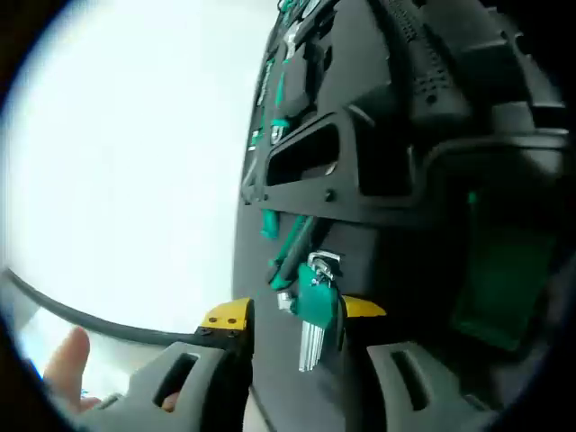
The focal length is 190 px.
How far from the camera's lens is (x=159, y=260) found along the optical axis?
47.1cm

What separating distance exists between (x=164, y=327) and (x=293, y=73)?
771 millimetres

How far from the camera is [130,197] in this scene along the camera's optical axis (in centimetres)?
41.2

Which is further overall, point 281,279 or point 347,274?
point 281,279

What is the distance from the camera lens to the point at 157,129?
0.423 meters

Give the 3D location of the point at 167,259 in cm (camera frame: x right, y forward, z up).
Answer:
(-37.8, 48.4, -13.3)

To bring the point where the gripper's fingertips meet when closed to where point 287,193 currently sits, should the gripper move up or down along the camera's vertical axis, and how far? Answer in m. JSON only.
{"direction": "up", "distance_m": 0.065}

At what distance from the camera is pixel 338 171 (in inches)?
3.08

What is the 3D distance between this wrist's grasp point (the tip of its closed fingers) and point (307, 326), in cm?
5.4

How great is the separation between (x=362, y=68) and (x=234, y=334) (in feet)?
0.449

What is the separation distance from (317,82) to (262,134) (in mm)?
115

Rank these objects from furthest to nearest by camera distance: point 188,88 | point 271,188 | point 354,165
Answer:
1. point 188,88
2. point 271,188
3. point 354,165

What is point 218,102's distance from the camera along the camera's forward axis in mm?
492

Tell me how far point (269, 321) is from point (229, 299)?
39.6cm

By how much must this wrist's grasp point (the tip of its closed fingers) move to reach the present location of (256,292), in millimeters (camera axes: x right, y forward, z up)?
(-59, 193, -85)

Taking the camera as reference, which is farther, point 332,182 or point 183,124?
point 183,124

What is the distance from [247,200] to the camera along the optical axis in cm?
24.2

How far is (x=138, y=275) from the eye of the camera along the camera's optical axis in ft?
1.435

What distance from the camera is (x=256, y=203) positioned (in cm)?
20.3

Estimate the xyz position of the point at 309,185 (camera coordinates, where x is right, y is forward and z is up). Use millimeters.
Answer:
(9, 100, 16)

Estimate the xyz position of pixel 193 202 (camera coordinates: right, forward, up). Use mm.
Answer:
(-288, 505, 41)

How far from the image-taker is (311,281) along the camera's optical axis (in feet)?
0.446

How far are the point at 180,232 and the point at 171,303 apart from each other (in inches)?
9.89

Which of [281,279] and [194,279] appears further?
[194,279]

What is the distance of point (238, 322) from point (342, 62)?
15.0 cm

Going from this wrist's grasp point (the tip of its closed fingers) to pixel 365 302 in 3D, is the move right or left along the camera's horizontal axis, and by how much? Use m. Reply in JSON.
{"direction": "right", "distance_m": 0.046}

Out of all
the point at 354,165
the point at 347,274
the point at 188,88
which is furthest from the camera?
the point at 188,88
